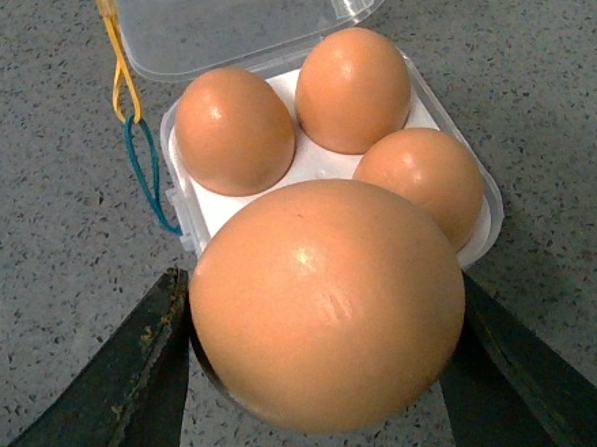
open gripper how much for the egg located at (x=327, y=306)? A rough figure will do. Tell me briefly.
From the image, the width of the egg located at (x=327, y=306) is estimated at 4 cm.
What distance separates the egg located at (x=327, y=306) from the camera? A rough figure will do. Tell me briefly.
Looking through the camera, the egg located at (x=327, y=306) is about 7 cm away.
